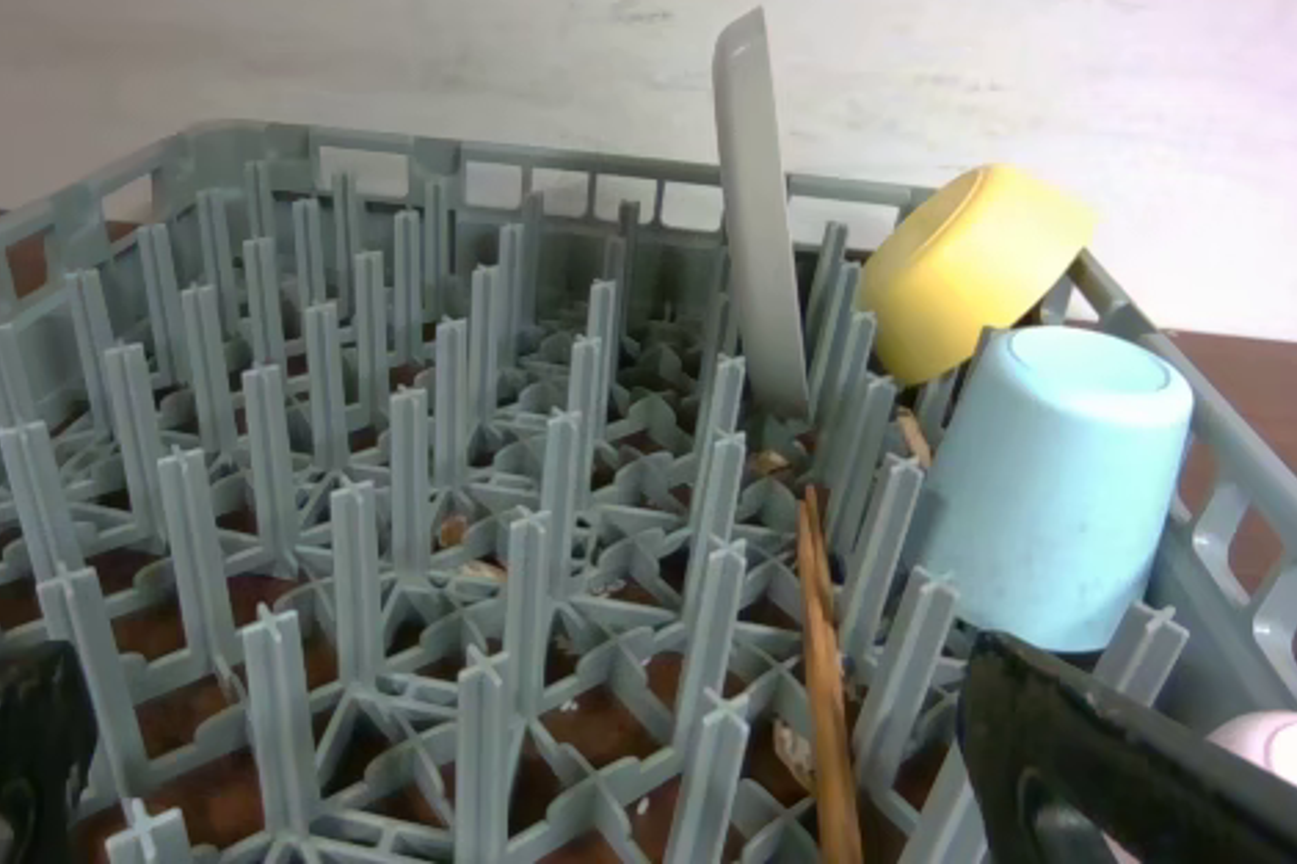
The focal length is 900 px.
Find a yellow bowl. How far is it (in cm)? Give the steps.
Pixel: (975, 258)
Edges: (879, 352), (1047, 185)
Size in the image = √((1047 − 879)² + (352 − 185)²) = 237 px
Physical size ≈ 10.3 cm
Distance = focal length × physical size ÷ size in the image = 900 × 10.3 ÷ 237 = 39.1 cm
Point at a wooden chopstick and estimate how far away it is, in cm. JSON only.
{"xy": [834, 785], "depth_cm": 25.3}
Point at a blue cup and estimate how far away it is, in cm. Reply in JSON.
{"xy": [1047, 489], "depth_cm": 26.3}
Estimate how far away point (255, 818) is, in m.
0.250
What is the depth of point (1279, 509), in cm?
25.5
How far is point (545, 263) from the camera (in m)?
0.528
